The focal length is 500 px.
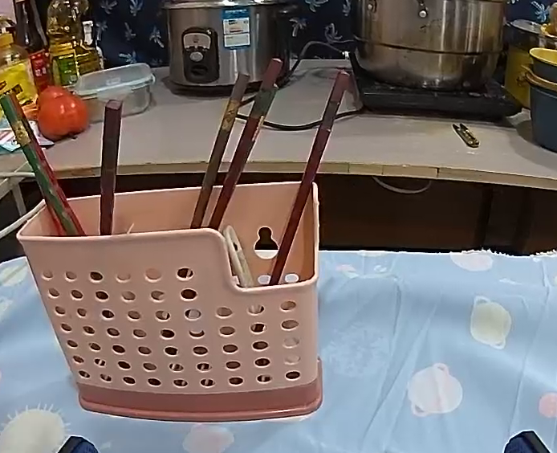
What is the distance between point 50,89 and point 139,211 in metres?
0.69

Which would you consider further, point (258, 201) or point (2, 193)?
point (2, 193)

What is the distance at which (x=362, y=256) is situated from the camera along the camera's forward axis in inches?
19.97

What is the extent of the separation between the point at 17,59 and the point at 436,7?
0.76m

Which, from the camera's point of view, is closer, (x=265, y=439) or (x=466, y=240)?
(x=265, y=439)

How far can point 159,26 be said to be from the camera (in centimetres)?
118.2

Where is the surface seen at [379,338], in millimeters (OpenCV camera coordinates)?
(79, 87, 379)

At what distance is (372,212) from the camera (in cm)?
78.4

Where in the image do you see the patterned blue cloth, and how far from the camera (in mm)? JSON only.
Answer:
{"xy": [420, 407], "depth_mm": 322}

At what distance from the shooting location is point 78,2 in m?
0.92

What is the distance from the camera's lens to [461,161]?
2.107 feet

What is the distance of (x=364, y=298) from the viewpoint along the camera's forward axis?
398 mm

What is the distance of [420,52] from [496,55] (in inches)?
6.12

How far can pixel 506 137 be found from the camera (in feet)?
2.41

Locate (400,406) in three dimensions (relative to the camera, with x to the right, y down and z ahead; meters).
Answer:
(0.086, 0.124, 0.325)

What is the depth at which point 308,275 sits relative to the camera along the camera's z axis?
312 mm

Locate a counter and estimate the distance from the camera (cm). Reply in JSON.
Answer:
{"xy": [420, 150], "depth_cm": 67.4}

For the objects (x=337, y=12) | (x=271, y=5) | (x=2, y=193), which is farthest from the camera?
(x=337, y=12)

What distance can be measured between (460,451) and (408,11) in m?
0.66
